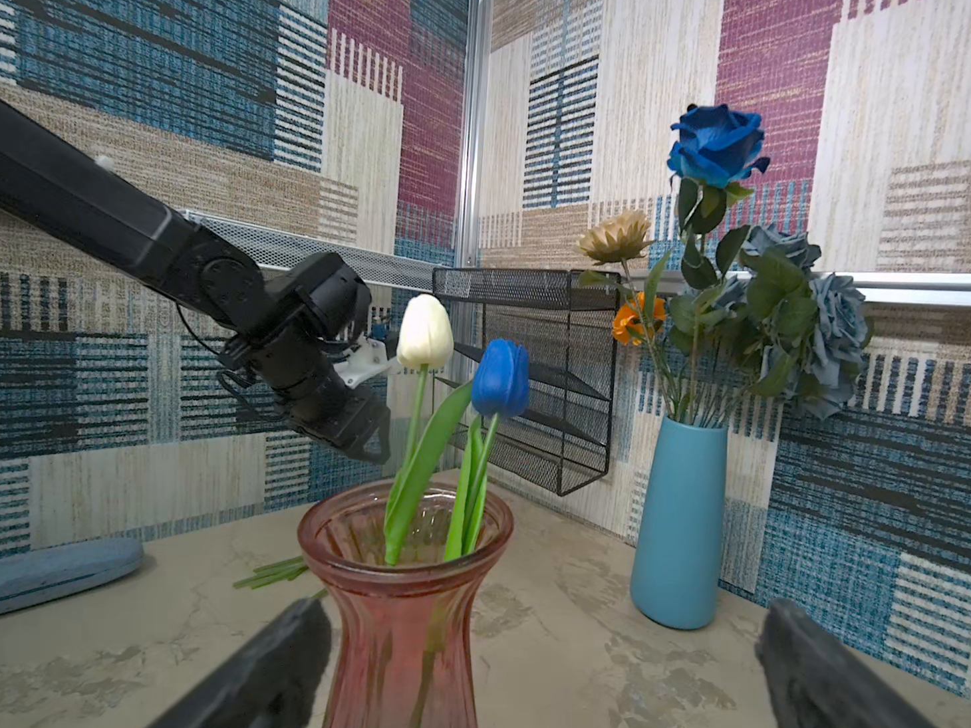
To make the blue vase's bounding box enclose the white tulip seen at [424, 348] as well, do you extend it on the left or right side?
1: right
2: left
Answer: 2
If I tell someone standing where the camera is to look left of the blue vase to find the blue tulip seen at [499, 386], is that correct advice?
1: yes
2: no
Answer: 1
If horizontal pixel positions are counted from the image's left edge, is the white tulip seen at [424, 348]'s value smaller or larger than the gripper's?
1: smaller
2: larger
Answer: 1
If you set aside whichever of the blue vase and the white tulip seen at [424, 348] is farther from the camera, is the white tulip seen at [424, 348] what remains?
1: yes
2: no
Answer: 1
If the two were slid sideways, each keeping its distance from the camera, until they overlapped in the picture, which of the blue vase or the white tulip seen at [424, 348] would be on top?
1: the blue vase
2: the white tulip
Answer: 2
